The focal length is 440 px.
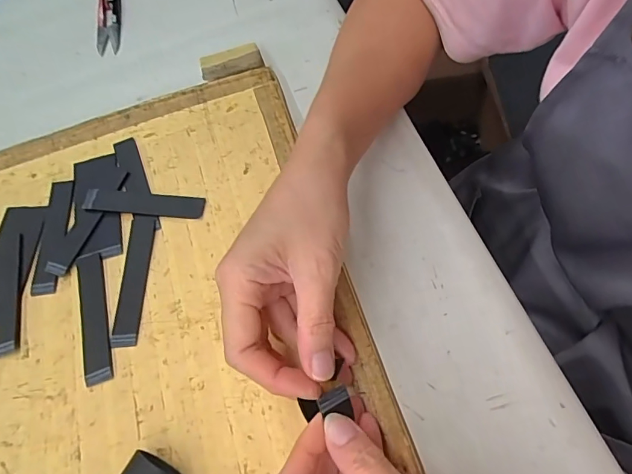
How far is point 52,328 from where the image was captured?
309mm

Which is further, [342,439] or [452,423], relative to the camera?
[452,423]

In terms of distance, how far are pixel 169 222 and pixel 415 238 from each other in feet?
0.599

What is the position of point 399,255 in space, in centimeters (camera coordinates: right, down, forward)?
(6.0, 1.4, 30.9)

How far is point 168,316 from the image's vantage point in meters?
0.302

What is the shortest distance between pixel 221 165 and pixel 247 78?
0.300ft

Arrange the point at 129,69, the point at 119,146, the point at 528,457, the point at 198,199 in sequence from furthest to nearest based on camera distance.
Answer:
1. the point at 129,69
2. the point at 119,146
3. the point at 198,199
4. the point at 528,457

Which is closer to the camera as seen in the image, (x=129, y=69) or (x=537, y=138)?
(x=537, y=138)

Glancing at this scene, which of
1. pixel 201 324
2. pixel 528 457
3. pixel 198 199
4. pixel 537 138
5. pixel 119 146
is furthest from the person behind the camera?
pixel 119 146

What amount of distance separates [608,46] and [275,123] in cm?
23.2

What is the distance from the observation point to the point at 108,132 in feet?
1.243

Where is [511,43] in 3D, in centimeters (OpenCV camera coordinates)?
(15.0, -14.8, 32.4)

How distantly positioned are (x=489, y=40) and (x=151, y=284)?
30.3 centimetres

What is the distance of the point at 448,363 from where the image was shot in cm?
27.3

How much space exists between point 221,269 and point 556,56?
23.9 cm

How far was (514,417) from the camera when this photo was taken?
253 millimetres

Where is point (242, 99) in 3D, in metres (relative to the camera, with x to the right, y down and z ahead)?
(-0.062, -0.117, 0.376)

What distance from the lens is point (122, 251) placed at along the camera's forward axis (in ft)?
1.078

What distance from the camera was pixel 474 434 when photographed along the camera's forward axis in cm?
25.4

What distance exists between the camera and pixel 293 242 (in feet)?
0.758

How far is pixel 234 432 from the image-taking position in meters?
0.264

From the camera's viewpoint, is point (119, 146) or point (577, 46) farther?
point (119, 146)

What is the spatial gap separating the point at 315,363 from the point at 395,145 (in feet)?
0.630
